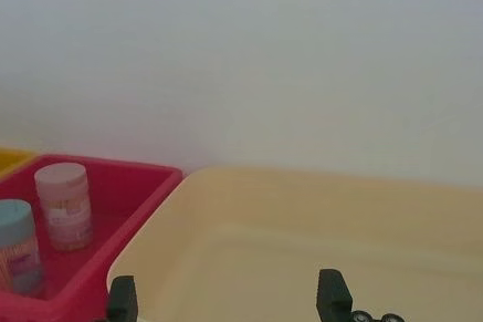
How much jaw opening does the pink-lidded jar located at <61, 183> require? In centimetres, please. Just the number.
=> 4.3
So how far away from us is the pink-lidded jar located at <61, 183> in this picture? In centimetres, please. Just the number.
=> 40.8
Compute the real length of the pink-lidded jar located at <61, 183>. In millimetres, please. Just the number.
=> 89
